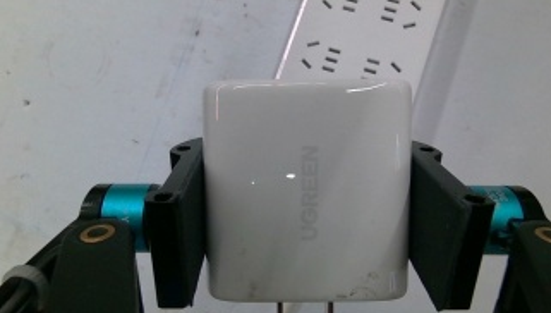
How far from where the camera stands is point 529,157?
0.245 meters

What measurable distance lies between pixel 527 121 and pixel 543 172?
0.035 m

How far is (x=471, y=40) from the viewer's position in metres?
0.259

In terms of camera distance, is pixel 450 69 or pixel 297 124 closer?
pixel 297 124

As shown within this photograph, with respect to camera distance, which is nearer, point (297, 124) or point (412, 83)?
point (297, 124)

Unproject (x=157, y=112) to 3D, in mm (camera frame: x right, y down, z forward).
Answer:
(-89, -33, 279)

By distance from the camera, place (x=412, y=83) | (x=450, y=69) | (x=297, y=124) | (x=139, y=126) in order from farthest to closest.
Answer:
1. (x=139, y=126)
2. (x=450, y=69)
3. (x=412, y=83)
4. (x=297, y=124)

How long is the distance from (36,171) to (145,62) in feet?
0.392

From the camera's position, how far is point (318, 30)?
242 mm

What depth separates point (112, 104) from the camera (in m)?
0.285

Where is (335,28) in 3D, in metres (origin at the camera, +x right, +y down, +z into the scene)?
(0.038, -0.082, 0.241)

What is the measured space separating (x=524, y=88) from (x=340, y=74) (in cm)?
12.6

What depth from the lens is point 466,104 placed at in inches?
10.00

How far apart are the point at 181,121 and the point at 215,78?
41mm

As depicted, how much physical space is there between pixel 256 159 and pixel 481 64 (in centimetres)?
24.1

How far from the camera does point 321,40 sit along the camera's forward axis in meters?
0.241

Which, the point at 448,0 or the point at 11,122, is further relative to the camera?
the point at 11,122

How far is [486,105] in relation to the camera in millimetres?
252

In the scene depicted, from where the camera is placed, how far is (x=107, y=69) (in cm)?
28.9

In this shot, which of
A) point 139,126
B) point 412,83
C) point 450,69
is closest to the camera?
point 412,83

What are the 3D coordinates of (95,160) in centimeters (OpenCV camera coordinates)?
(-13.7, 0.3, 28.0)

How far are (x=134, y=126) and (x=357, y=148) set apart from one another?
241 mm

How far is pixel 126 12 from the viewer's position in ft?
0.962
